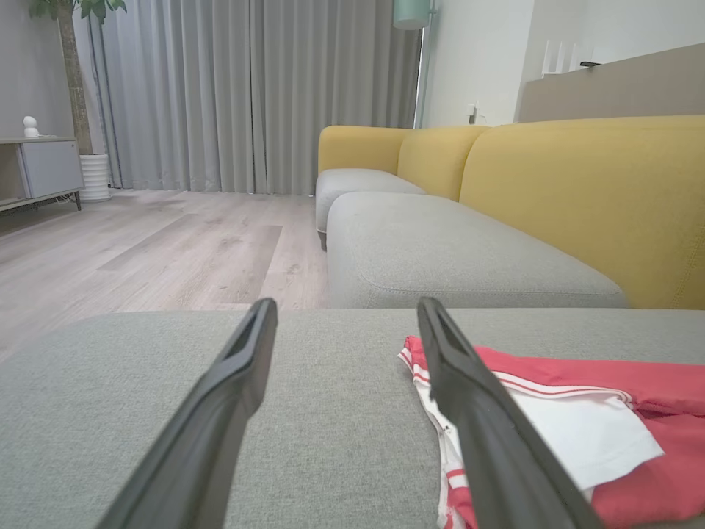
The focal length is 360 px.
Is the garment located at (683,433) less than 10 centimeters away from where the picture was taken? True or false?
false
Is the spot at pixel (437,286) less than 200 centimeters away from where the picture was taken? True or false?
true
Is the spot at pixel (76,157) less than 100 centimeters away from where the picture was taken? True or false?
false
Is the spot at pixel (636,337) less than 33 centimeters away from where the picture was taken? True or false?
false
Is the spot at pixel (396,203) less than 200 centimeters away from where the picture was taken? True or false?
true
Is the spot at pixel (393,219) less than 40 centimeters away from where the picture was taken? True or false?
false
